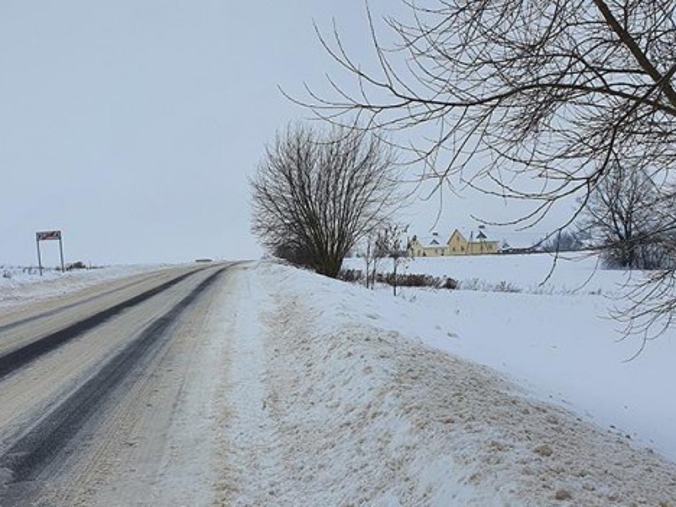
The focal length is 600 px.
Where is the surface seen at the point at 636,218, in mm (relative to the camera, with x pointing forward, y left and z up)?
(6061, -2999, 348)

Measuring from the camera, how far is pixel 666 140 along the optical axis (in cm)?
490

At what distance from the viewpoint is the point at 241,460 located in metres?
4.70

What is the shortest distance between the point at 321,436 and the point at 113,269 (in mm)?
36157

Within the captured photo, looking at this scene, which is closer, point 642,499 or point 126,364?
point 642,499

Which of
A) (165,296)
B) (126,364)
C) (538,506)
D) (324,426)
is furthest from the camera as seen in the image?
(165,296)

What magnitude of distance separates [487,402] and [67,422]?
384cm

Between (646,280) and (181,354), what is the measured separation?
6.12 m

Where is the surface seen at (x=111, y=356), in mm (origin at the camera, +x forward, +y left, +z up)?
(8515, 3226, -1463)

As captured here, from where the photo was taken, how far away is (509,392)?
21.6 ft

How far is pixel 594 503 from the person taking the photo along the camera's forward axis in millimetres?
3285

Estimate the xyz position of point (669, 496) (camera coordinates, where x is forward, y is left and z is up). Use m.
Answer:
(3.68, -2.02, -1.48)

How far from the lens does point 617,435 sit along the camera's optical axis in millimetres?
5942

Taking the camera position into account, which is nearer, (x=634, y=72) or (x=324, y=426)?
(x=634, y=72)

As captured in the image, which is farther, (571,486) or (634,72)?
(634,72)

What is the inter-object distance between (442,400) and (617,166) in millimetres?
2333

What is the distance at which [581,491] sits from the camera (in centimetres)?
342

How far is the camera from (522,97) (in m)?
4.01

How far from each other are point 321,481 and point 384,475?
0.51m

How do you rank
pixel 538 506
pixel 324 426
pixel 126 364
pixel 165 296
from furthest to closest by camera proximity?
pixel 165 296
pixel 126 364
pixel 324 426
pixel 538 506

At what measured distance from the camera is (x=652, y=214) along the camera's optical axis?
19.5ft

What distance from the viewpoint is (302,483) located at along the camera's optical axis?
431 cm

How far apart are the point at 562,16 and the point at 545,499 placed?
3029 mm
